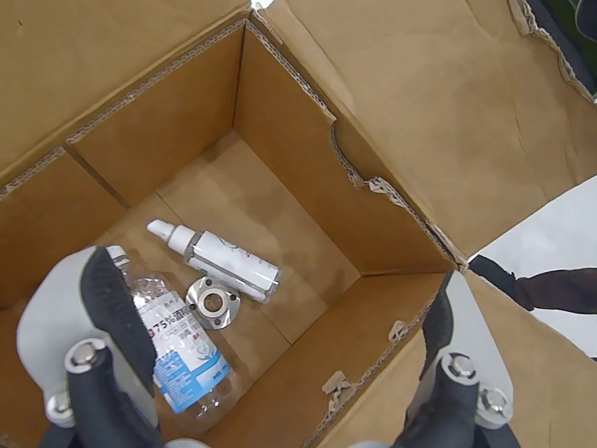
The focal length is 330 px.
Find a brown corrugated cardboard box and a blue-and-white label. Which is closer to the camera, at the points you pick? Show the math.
Brown corrugated cardboard box: at (70, 72), depth ≈ 16.8 cm
Blue-and-white label: at (191, 365), depth ≈ 27.2 cm
Compare the depths: 16.8 < 27.2
Closer to the camera: brown corrugated cardboard box
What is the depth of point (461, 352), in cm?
8.8
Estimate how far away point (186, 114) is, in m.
0.262
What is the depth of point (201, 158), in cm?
35.5
